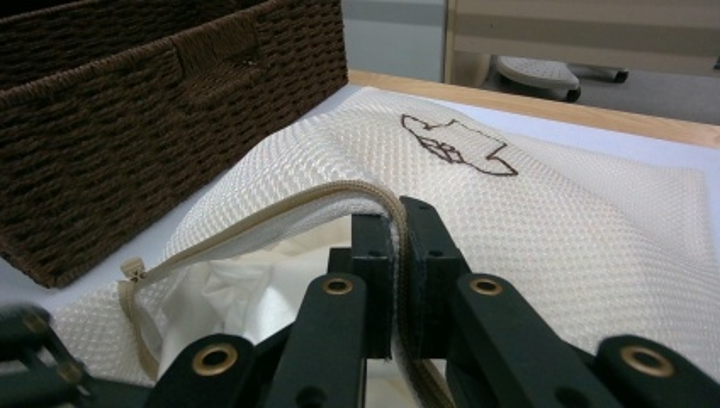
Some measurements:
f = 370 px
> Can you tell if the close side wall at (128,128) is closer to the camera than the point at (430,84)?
Yes.
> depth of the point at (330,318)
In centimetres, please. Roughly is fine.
6 cm.
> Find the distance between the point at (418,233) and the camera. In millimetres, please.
86 mm.
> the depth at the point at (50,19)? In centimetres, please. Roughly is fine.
40 cm.
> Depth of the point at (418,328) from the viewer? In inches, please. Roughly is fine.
3 in.
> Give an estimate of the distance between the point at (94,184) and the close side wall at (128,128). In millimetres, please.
44 mm.
